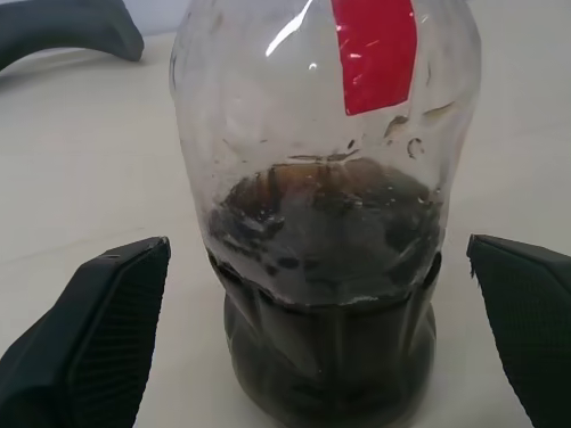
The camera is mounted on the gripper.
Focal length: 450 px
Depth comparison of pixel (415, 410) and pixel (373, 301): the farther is pixel (415, 410).
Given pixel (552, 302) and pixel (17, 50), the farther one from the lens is pixel (17, 50).
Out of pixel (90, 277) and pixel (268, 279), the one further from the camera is pixel (268, 279).
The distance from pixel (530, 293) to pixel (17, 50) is 54.0 cm.
